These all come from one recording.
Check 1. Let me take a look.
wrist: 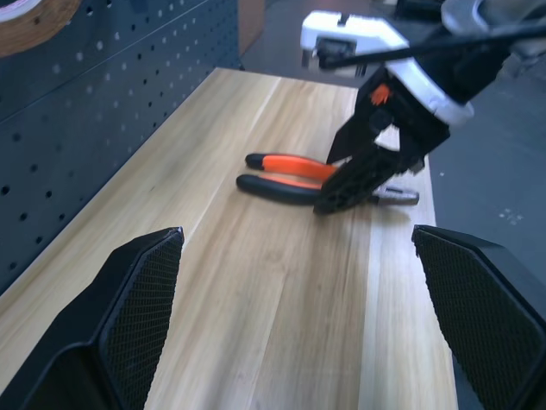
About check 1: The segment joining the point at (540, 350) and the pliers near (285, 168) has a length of 26.9 centimetres.
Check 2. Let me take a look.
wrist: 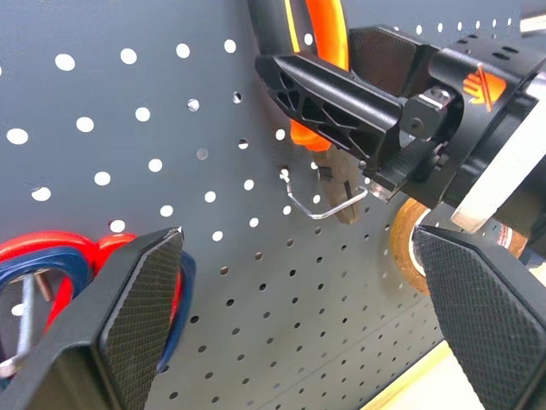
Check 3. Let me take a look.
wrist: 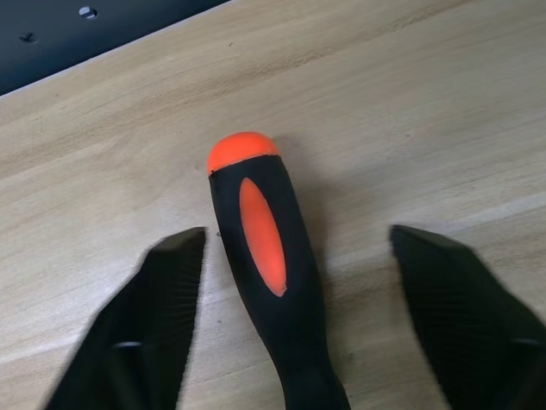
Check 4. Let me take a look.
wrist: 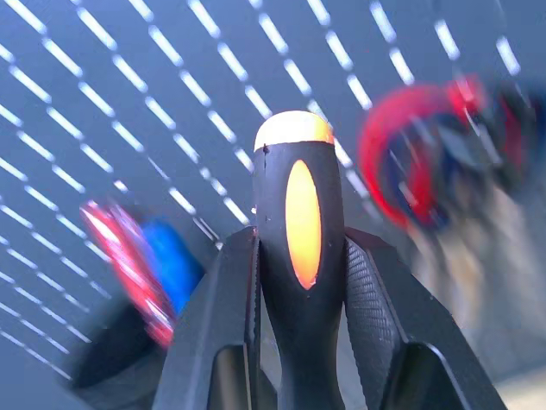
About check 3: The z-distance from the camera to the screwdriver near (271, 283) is 9.4 centimetres.
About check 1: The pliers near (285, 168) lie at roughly 31.7 centimetres from the camera.
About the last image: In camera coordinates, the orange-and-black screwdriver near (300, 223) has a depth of 8.1 centimetres.
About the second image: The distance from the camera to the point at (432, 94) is 11.3 centimetres.
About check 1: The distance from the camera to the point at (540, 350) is 5.7 centimetres.
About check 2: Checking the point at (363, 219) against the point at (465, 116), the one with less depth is the point at (465, 116).
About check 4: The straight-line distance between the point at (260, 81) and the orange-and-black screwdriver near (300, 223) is 10.5 centimetres.
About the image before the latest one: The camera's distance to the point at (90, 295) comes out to 13.0 centimetres.
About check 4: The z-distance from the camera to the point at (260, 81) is 16.4 centimetres.
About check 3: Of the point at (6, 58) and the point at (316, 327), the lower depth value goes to the point at (316, 327).
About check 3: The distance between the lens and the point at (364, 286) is 11.2 centimetres.
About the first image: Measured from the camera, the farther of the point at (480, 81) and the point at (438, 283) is the point at (480, 81).
